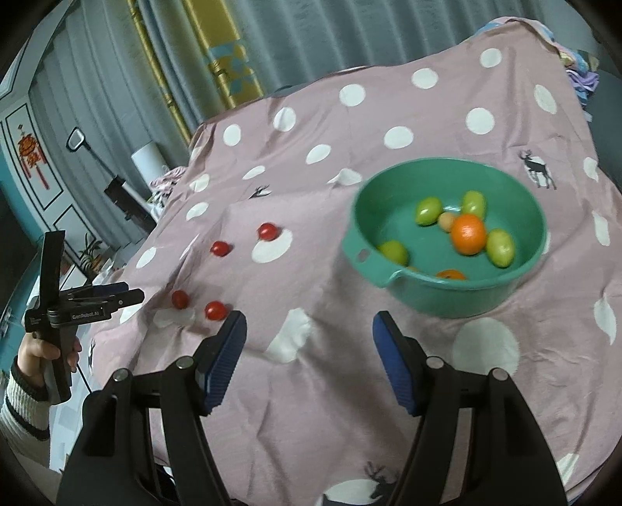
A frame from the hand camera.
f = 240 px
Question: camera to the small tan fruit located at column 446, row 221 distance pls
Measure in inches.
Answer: 10.2 in

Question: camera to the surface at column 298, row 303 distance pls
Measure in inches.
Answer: 9.3 in

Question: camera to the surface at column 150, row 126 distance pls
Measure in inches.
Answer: 40.4 in

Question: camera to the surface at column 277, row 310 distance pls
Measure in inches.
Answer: 10.6 in

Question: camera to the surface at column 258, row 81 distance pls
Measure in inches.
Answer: 35.2 in

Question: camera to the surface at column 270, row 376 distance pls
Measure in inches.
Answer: 7.2 in

